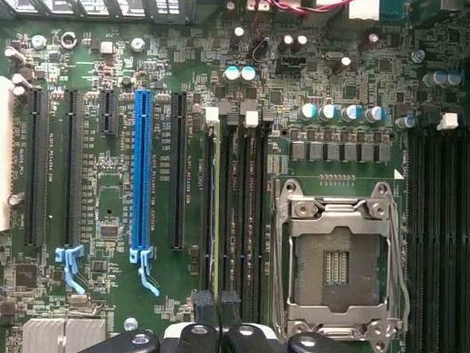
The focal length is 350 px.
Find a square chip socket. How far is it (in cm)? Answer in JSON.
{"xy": [337, 256], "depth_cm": 21.1}
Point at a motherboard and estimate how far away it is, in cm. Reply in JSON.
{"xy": [341, 68], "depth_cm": 20.9}
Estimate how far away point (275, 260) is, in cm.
21.0
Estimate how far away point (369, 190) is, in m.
0.21
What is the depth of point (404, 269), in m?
0.21
